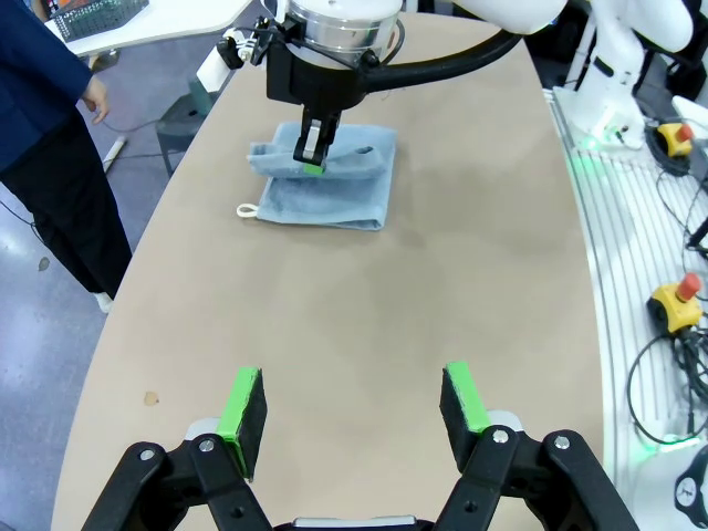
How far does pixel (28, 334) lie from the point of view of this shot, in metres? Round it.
1.37 metres
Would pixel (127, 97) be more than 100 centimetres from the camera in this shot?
Yes
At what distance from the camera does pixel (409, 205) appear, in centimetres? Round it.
51 centimetres
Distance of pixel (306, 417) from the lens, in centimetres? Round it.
38 centimetres
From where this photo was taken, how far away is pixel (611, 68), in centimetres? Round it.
63 centimetres
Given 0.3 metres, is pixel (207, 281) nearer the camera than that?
No
